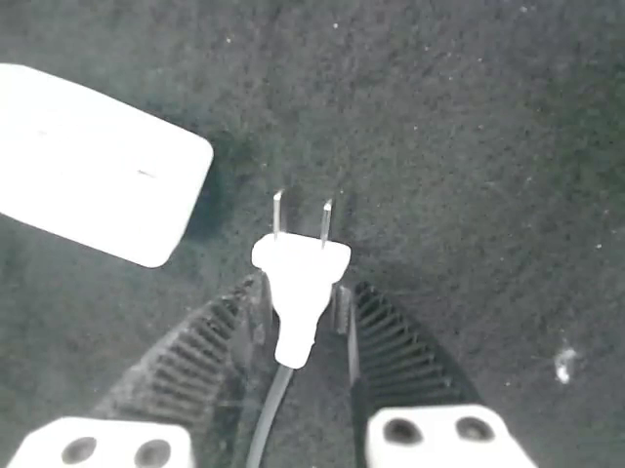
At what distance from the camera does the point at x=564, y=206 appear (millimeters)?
119
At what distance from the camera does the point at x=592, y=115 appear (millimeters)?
112
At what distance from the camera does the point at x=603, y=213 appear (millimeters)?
120
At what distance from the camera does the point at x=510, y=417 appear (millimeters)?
141
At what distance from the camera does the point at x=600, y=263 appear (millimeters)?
125
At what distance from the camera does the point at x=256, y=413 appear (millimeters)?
137
